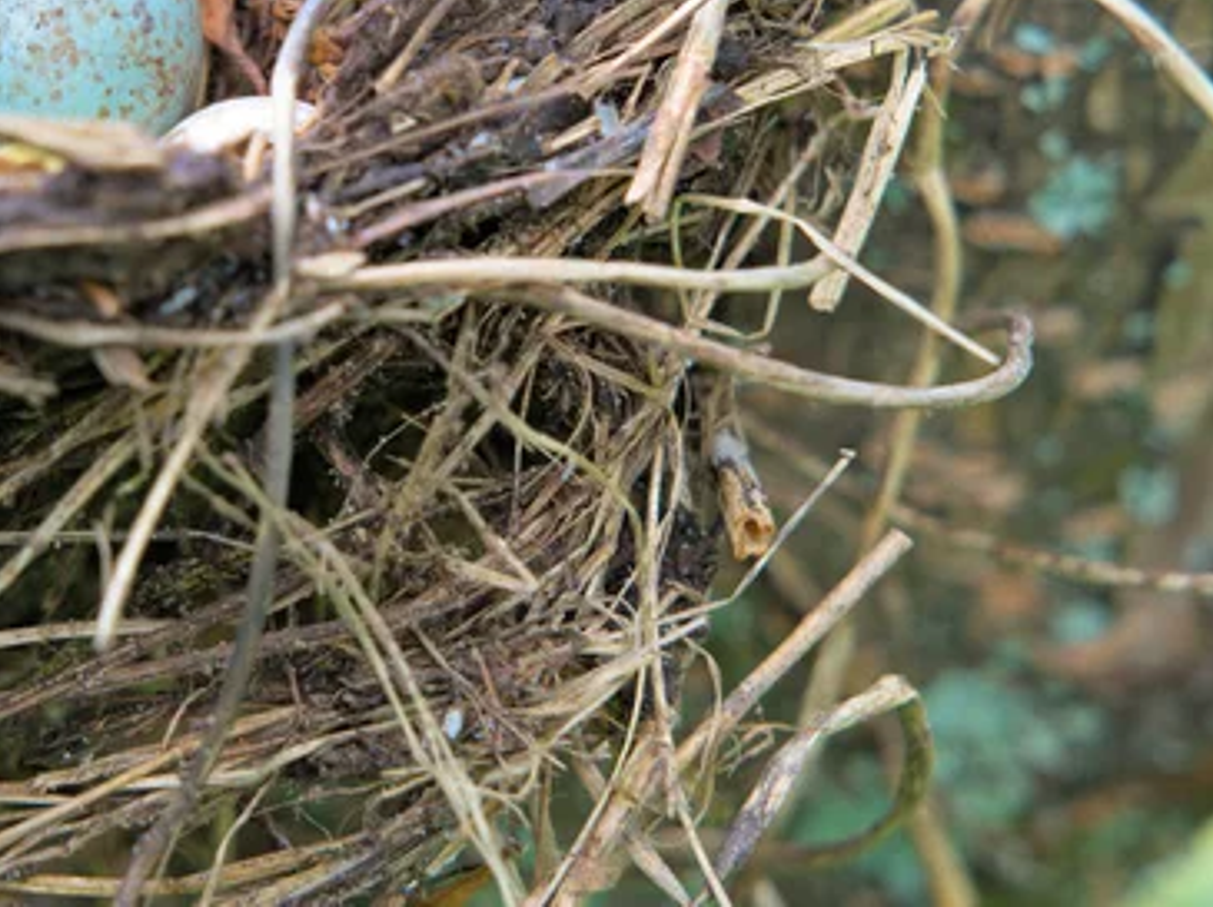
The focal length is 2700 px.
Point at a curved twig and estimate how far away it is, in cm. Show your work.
Position in the image: (785, 370)
Edge pixels: (513, 297), (1011, 390)
Size in the image = sqrt((1011 - 513)^2 + (390 - 297)^2) = 507 px
Physical size: about 3.6 cm
Distance from the camera = focal length * physical size / size in the image = 2700 * 3.6 / 507 = 19.2 cm
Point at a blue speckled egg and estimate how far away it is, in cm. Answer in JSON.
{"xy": [71, 14], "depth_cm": 21.0}
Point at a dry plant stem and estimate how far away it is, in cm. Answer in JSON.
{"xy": [942, 303], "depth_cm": 24.2}
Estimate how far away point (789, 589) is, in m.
0.27
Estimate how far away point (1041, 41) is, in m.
0.25
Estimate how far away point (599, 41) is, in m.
0.20
